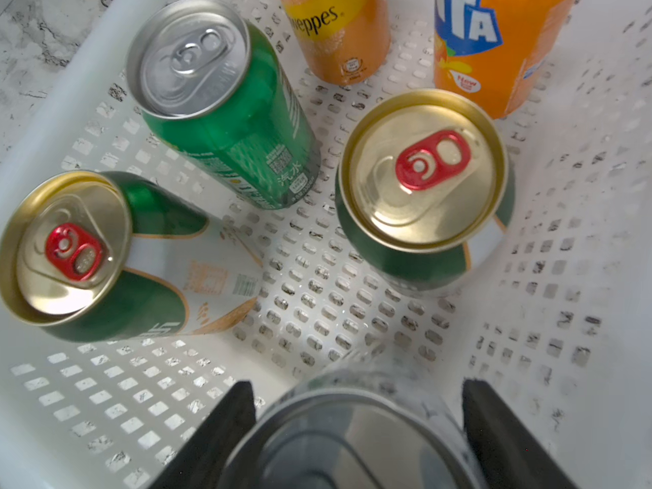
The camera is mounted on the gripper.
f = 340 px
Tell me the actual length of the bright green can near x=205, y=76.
roughly 11.5 centimeters
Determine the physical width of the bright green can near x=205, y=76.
roughly 5.6 centimeters
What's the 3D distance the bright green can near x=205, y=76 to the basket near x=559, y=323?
roughly 17.0 centimeters
